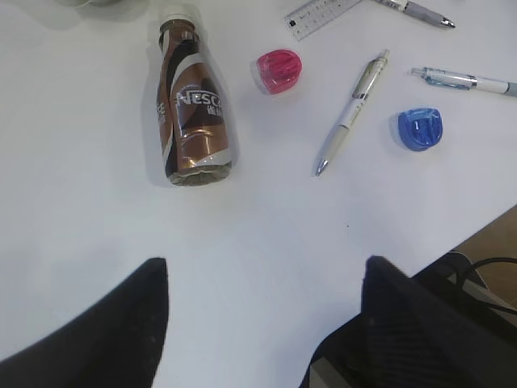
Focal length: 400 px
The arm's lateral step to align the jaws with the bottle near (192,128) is 2 in left.
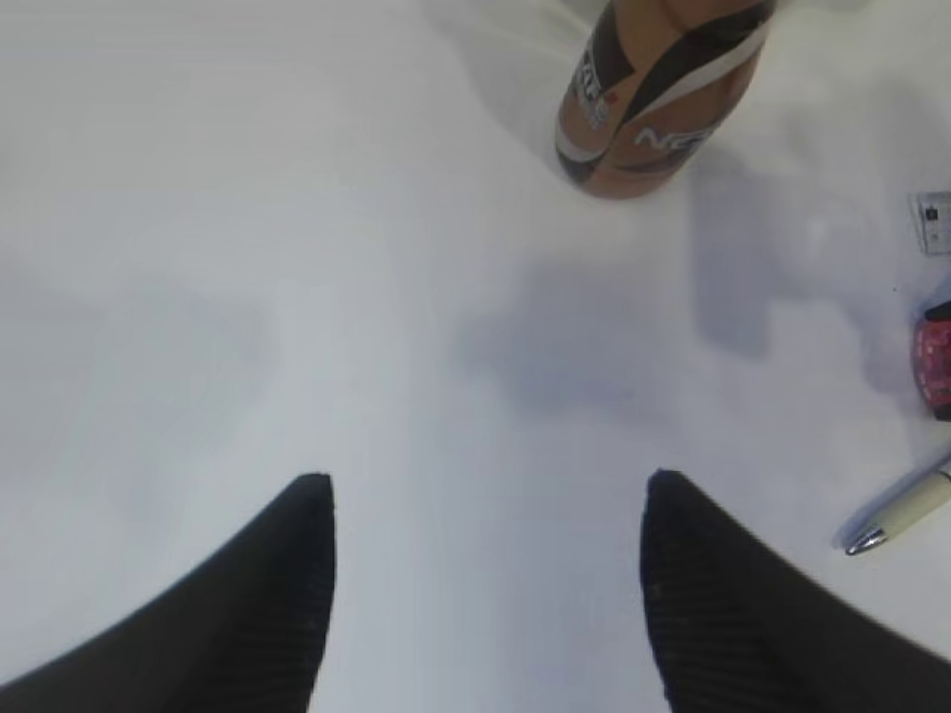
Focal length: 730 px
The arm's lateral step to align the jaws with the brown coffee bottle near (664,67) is 2 in right.
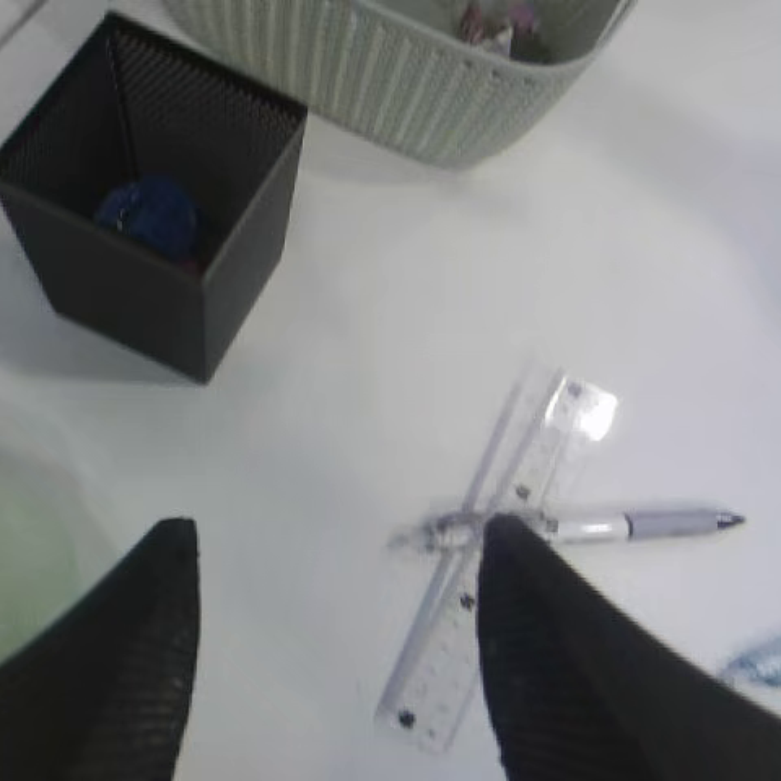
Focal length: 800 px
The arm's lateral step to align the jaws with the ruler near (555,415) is 4 in right.
